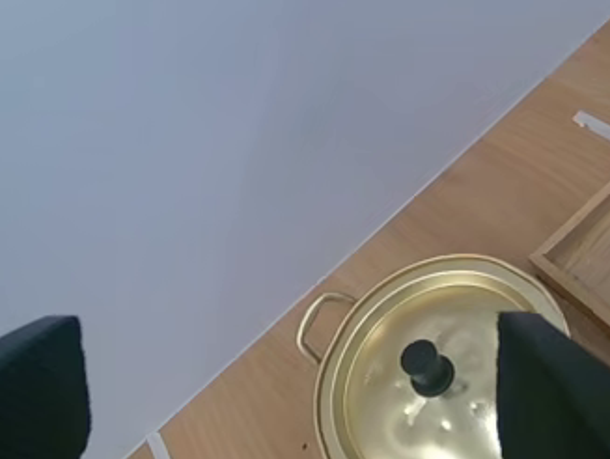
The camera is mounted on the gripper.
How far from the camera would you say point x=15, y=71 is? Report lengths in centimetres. That's 43.9cm.
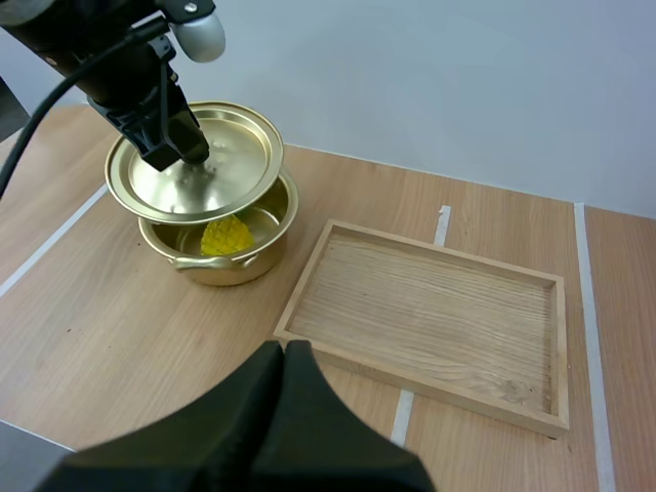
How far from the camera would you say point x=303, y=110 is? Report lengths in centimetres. That's 54.5cm.
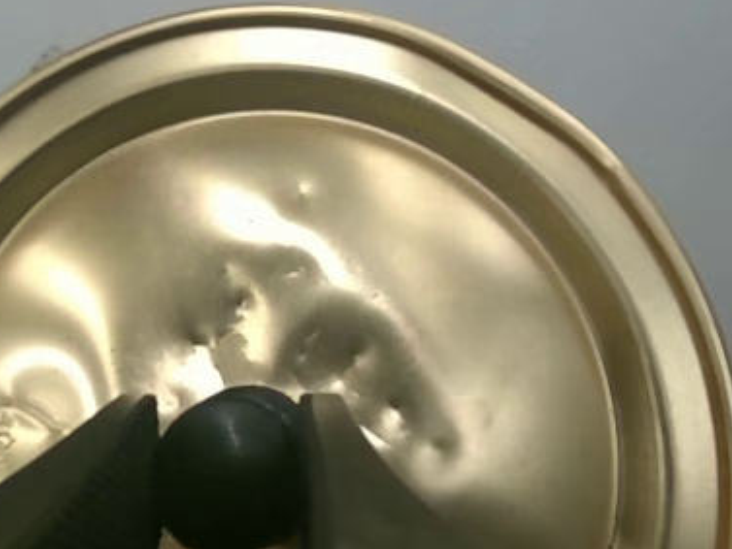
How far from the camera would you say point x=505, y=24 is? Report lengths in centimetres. That's 36.6cm.
